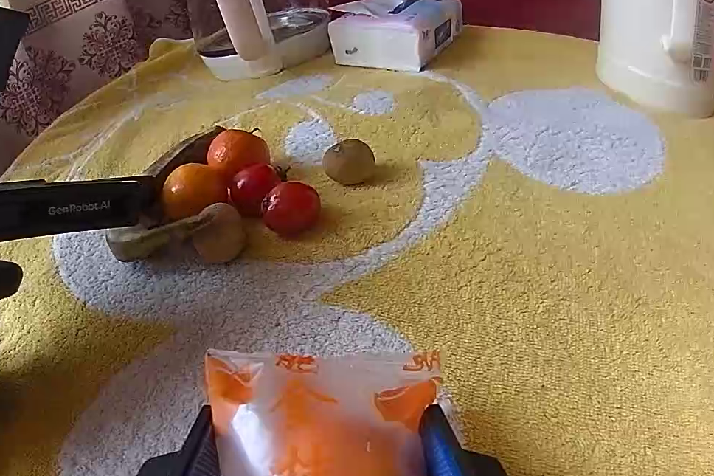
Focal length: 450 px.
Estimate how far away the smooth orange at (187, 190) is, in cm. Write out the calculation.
Actual size ≈ 3.6 cm
Endpoints: (161, 200), (223, 177)
Size in the image = sqrt((223 - 161)^2 + (200 - 177)^2) = 66 px
Distance = focal length * actual size / size in the image = 450 * 3.6 / 66 = 24.5 cm
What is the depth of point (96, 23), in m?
0.63
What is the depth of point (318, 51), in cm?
42.2
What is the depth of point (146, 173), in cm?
26.4
